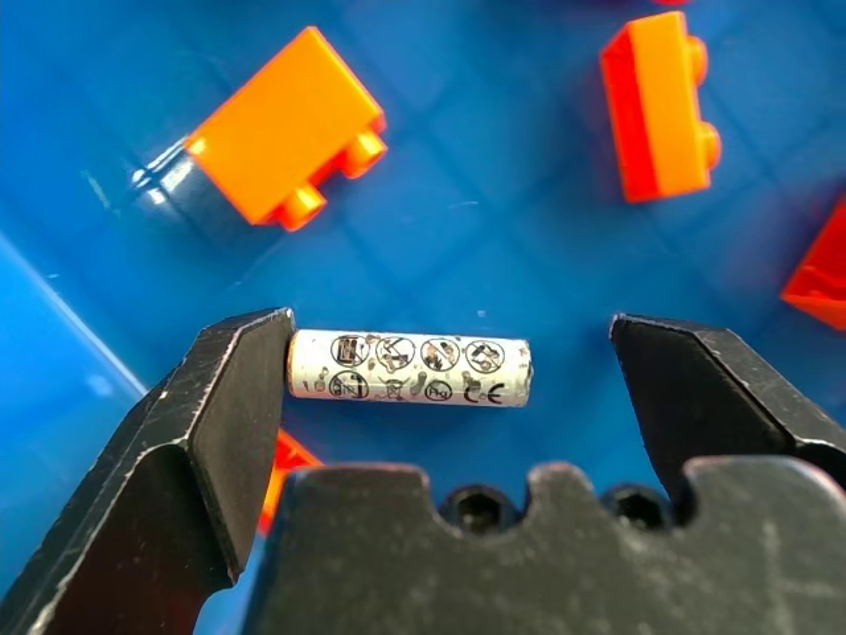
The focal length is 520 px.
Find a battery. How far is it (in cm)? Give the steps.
Position in the image: (333, 364)
Endpoints: (408, 401), (411, 334)
Apparent size = √((411 − 408)² + (401 − 334)²) = 67 px
Actual size ≈ 1.3 cm
Depth = focal length × actual size ÷ apparent size = 520 × 1.3 ÷ 67 = 10.1 cm
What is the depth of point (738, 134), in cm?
10.3
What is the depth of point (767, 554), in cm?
4.7
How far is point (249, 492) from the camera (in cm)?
7.5
